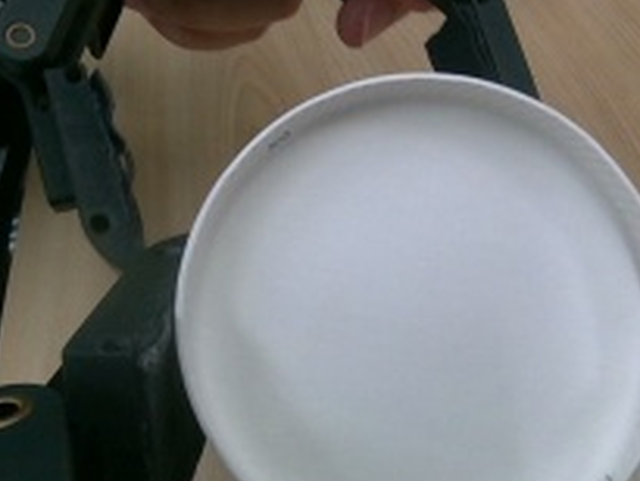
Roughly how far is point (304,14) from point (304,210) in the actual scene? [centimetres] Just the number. 34.2
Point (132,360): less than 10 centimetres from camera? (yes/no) yes
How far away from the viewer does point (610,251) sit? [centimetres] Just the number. 7.6
